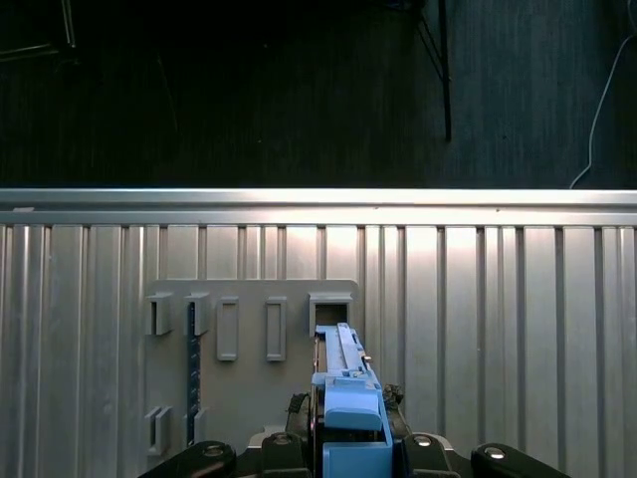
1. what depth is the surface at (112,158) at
I'd say 1183 mm.
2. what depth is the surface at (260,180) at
I'd say 1161 mm.
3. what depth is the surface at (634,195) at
I'd say 390 mm.
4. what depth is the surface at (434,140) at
I'd say 1158 mm.
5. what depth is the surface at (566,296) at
I'd say 385 mm.
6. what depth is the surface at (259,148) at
I'd say 1168 mm.
